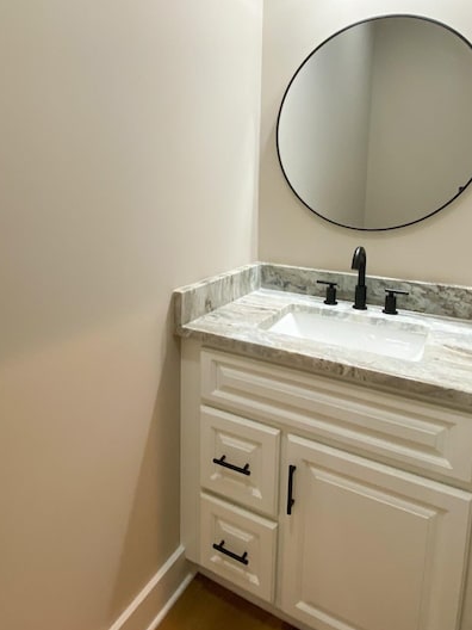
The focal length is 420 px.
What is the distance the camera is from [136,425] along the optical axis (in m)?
1.24

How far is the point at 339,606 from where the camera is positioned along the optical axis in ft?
4.21

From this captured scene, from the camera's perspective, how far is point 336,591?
1.27 m

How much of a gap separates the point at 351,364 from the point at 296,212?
2.45 feet

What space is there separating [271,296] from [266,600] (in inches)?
36.6

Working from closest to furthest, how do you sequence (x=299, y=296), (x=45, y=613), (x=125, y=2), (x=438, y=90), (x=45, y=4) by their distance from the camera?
1. (x=45, y=4)
2. (x=125, y=2)
3. (x=45, y=613)
4. (x=438, y=90)
5. (x=299, y=296)

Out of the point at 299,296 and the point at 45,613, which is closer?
the point at 45,613

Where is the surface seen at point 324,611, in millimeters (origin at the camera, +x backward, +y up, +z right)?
(-1317, -777, 241)

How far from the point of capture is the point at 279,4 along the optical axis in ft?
4.62

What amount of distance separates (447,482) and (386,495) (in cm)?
15

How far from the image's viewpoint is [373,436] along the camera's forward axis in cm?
111

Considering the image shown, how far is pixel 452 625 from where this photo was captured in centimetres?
112

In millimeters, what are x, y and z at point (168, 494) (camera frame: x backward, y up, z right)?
(-1444, -535, -211)

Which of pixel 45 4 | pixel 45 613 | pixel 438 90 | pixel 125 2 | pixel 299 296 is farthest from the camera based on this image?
pixel 299 296

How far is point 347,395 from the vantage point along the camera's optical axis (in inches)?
43.6

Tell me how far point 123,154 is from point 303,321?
2.79 ft

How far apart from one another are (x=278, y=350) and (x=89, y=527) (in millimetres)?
638

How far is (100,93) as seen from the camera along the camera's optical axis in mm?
895

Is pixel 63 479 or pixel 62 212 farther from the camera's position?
pixel 63 479

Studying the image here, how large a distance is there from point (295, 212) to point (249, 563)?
45.2 inches

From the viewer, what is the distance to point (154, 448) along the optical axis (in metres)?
1.34

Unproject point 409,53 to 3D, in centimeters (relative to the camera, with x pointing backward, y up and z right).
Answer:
(-129, 89, 59)
